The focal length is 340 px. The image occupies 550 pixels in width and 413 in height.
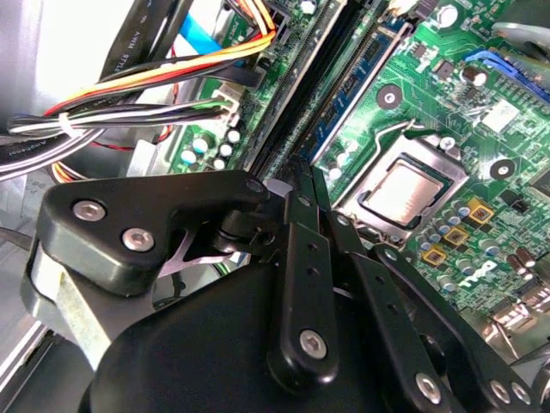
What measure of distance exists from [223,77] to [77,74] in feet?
0.363

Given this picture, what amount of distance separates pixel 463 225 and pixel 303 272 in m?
0.154

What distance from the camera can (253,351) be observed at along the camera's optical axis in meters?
0.067

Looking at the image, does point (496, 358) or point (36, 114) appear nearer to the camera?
point (496, 358)

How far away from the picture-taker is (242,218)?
11.1 centimetres

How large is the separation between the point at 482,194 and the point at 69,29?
236mm

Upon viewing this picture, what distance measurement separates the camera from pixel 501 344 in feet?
0.741

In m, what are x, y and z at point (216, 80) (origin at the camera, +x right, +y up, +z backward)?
(-0.028, 0.059, -0.162)

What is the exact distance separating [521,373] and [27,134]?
0.856 feet

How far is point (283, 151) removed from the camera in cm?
17.8

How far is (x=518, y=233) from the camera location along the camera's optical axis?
19.9 cm

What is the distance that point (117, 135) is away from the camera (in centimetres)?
19.9

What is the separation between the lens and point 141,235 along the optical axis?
3.00 inches

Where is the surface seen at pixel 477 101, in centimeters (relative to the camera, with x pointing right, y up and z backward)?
(9.7, 4.8, -16.0)

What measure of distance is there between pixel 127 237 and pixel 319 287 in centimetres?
4.5

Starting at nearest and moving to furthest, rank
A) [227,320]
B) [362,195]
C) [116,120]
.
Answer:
[227,320] < [116,120] < [362,195]

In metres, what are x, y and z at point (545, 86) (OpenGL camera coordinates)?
(0.109, 0.047, -0.136)

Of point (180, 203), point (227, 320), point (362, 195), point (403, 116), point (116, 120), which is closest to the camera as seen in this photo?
point (227, 320)

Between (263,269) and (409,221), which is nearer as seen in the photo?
(263,269)

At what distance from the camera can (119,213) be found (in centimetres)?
7.9

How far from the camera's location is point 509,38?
123 millimetres

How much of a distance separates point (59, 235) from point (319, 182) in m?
0.109
